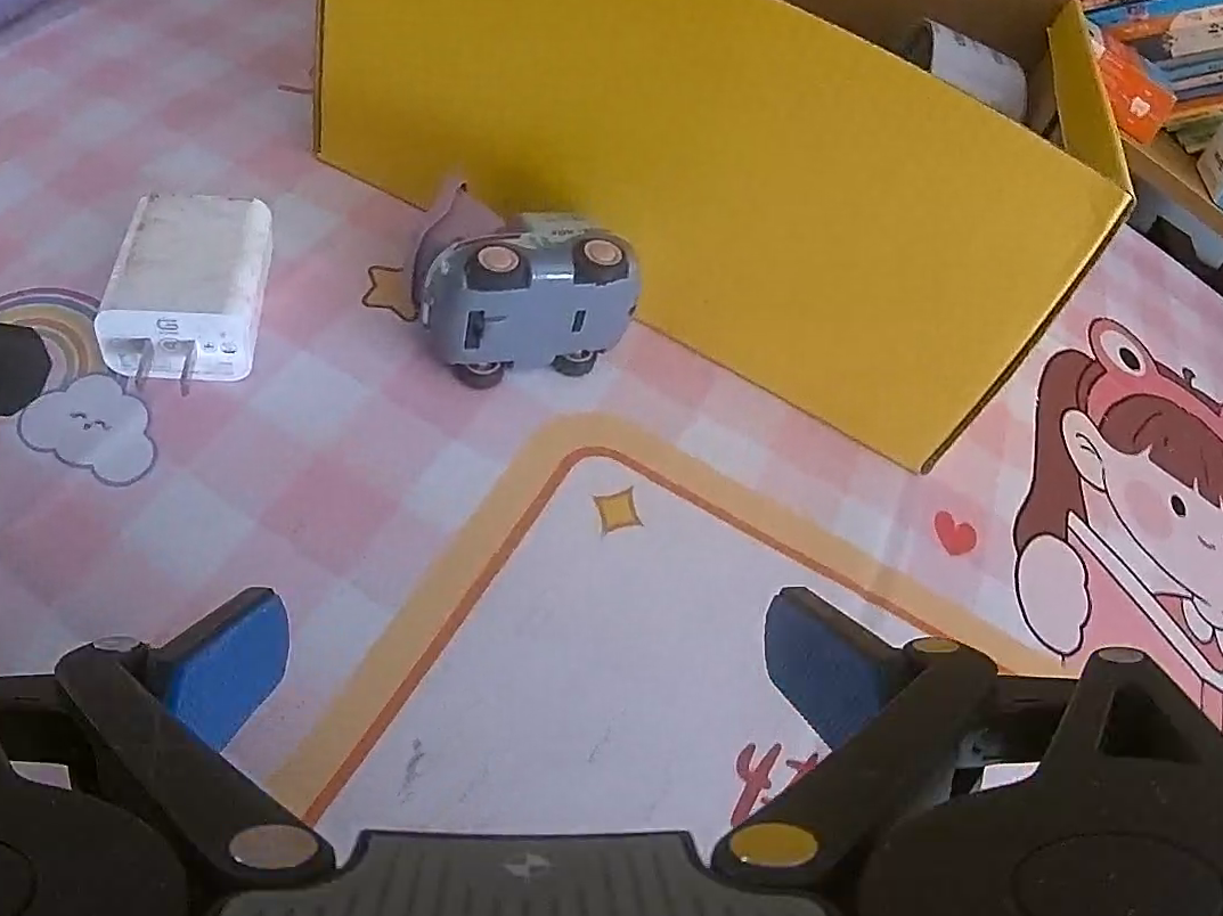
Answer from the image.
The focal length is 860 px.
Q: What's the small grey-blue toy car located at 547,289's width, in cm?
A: 4.2 cm.
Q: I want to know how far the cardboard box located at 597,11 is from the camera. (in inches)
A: 8.1 in.
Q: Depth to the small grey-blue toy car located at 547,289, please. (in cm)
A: 22.4 cm.
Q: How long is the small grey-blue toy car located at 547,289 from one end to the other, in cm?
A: 6.0 cm.
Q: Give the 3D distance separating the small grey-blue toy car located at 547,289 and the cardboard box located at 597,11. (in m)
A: 0.075 m.
